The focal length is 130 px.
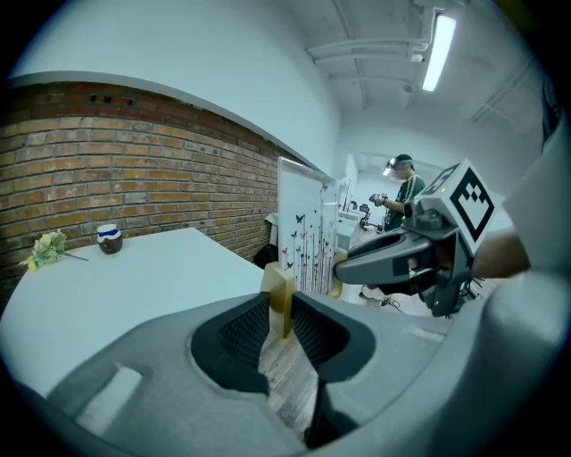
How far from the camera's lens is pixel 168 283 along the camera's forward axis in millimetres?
267

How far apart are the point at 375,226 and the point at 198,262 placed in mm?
6238

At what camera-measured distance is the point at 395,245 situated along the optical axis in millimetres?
116

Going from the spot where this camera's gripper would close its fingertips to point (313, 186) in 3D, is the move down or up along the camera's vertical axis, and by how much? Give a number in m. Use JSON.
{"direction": "up", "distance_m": 0.091}

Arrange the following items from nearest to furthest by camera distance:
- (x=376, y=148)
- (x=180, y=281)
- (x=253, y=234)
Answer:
1. (x=180, y=281)
2. (x=253, y=234)
3. (x=376, y=148)

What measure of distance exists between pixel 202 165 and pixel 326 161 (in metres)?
1.98

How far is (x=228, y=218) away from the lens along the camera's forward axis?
38.57 inches

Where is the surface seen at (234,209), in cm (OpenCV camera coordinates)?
(-37.7, -13.5, 100.1)

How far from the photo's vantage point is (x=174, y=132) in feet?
1.66

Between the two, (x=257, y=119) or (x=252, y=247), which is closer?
(x=257, y=119)

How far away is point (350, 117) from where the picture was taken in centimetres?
221.3

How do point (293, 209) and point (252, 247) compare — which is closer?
point (293, 209)

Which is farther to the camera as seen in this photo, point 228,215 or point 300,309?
point 228,215

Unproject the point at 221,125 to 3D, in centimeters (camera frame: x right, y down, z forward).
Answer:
(-39.8, -66.0, 70.9)

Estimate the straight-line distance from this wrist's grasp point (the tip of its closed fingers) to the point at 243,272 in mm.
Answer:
319

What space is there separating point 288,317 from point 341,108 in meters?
3.47

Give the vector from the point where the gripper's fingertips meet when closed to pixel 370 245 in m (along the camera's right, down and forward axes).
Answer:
(0.117, -0.027, 0.062)

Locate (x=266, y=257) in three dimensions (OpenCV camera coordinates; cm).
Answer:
(-16.6, 30.4, 130.3)

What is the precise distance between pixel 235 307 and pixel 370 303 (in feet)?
5.78

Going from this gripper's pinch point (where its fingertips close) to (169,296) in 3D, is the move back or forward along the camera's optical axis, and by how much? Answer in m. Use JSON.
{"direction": "forward", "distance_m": 0.122}

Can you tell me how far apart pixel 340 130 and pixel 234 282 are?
3247 mm

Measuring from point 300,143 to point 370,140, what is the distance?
1.96 metres

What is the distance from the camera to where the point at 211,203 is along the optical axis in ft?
2.72

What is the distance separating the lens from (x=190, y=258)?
396 millimetres

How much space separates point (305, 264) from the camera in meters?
0.12

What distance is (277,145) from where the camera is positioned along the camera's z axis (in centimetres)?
119.1

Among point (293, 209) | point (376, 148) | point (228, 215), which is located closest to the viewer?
point (293, 209)
